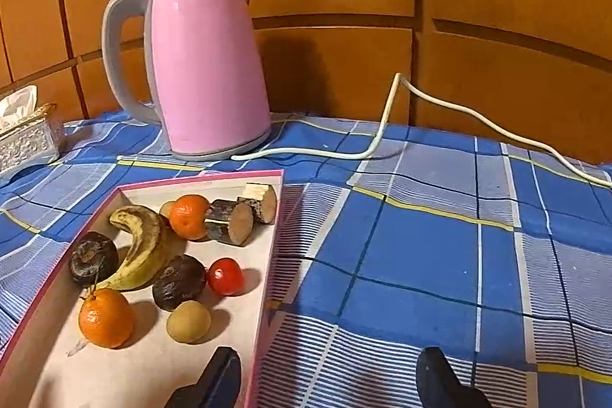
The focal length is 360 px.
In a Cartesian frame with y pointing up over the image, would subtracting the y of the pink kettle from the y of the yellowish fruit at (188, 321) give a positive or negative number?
negative
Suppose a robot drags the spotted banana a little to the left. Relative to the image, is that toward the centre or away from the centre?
away from the centre
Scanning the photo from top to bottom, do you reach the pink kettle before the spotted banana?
yes
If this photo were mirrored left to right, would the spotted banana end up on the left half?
no
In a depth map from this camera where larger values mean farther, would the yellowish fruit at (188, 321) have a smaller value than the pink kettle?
yes
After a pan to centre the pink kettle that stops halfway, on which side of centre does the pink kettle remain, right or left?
left
